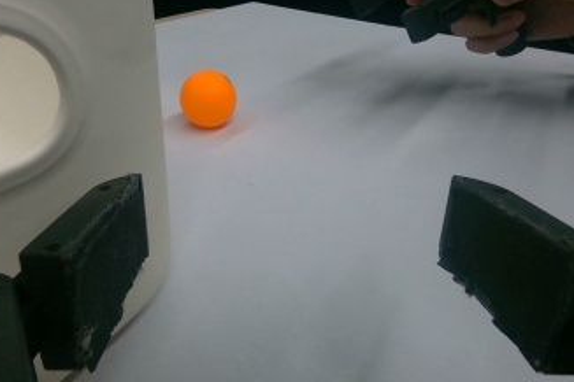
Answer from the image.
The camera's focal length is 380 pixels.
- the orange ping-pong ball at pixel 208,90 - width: 3.7 cm
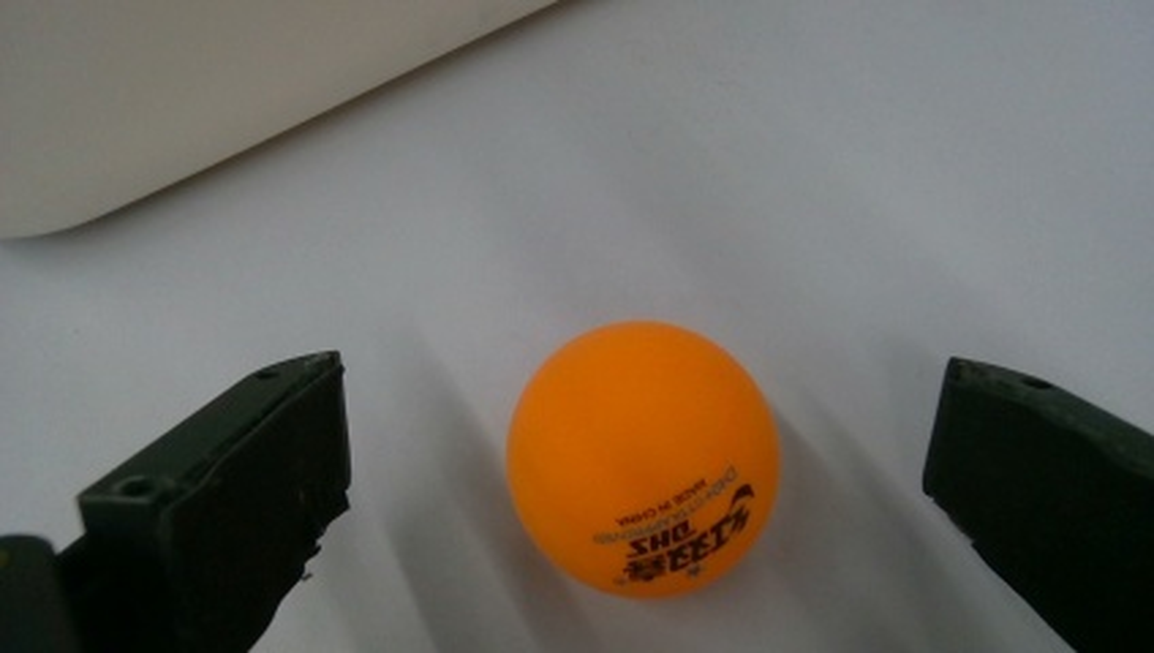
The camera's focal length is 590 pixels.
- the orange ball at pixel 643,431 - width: 3.7 cm
